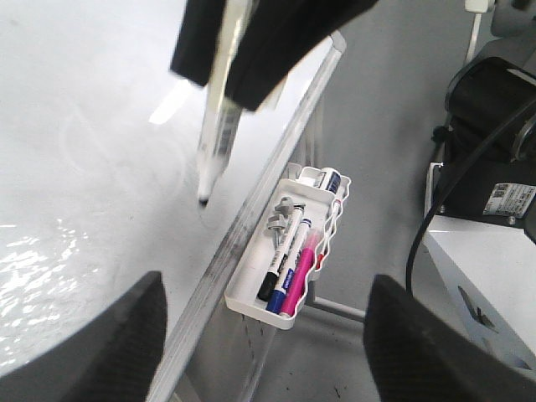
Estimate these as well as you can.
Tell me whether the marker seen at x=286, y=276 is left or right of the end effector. Looks like right.
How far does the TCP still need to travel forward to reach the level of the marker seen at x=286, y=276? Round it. Close to 32 centimetres.
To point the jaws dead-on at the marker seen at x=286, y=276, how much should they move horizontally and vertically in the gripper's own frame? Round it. Move 3 centimetres to the right and 20 centimetres down.
